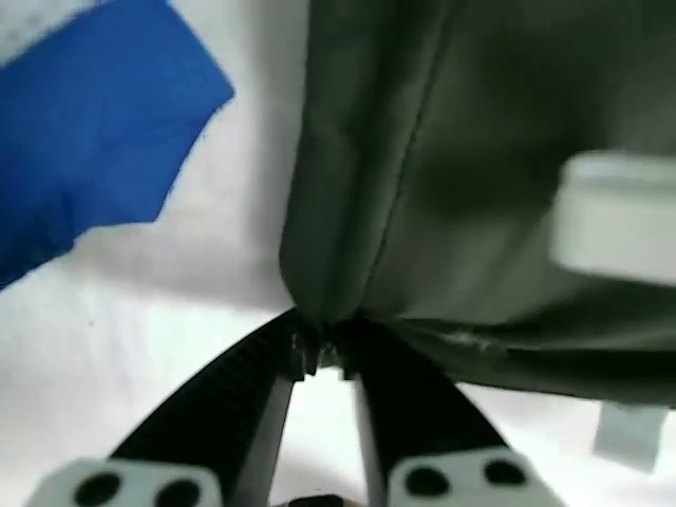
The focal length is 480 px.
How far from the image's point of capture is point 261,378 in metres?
0.10

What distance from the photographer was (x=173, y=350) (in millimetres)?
134

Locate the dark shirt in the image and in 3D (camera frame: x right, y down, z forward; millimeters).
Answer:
(475,211), at (31, -9, 107)

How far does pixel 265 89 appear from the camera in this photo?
0.09m

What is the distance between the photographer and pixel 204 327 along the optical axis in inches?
5.02

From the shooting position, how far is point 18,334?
12.7 centimetres

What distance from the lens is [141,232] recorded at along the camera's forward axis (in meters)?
0.10

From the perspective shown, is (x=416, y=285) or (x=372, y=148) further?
(x=416, y=285)

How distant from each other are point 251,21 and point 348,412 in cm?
12.4

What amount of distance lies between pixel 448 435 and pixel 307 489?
0.14m

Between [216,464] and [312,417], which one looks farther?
[312,417]

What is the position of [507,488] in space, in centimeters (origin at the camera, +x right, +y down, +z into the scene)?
(2.5, 3.5, 7.1)

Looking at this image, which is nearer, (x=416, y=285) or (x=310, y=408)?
(x=416, y=285)

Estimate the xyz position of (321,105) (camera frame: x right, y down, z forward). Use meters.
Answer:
(-0.003, -0.028, 0.089)

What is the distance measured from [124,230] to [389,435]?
0.230 ft

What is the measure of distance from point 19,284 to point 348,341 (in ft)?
0.26

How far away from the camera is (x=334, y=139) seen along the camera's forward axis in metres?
0.09

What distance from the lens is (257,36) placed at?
7.9 centimetres
